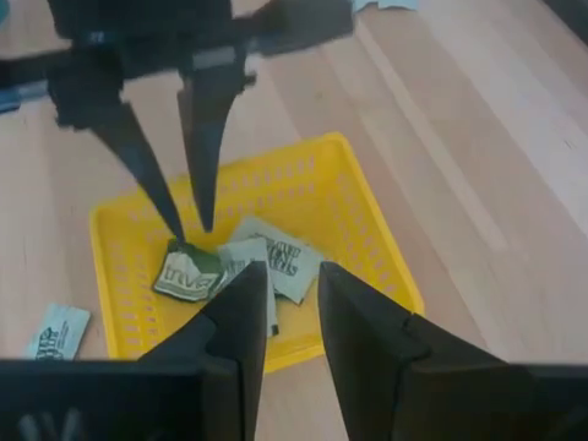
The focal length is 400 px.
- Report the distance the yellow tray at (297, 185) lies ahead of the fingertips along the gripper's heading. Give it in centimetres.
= 15
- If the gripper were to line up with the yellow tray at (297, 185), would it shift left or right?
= right
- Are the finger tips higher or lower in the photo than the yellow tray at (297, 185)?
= lower
